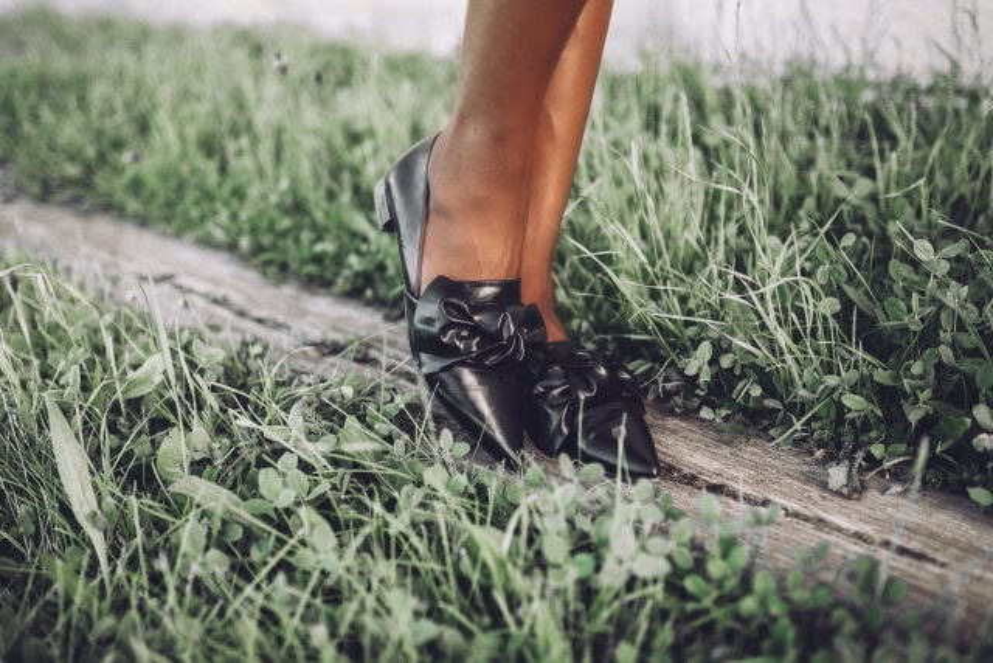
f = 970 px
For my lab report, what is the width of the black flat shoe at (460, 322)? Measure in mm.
84 mm.

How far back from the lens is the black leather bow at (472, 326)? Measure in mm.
679 mm.

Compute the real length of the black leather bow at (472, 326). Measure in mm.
92 mm.

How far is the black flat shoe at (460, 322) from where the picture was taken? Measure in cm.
67.6 cm.

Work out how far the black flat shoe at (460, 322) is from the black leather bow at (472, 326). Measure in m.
0.010 m.

